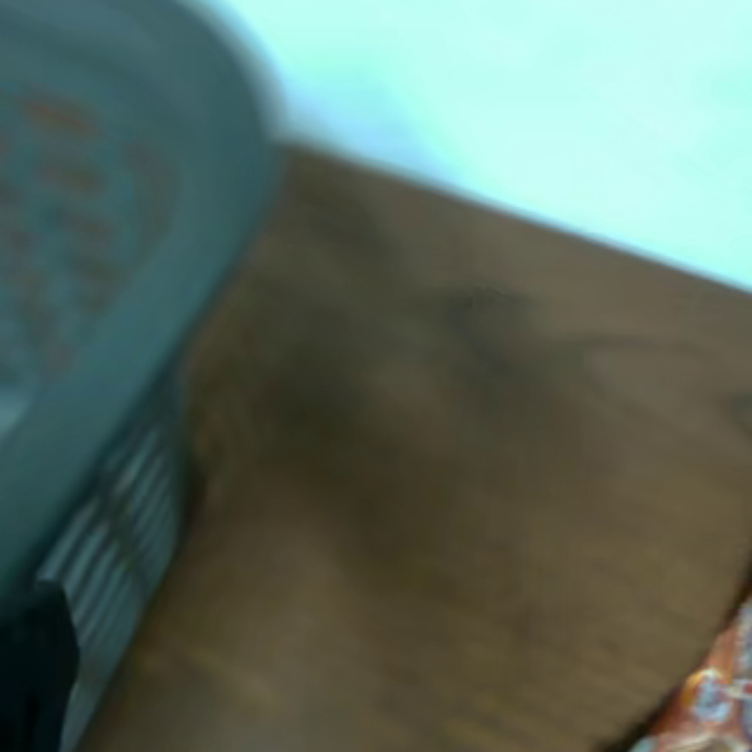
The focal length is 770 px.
how far is the red snack packet away from the gripper tips
Tell me briefly.
About 35.1 centimetres.
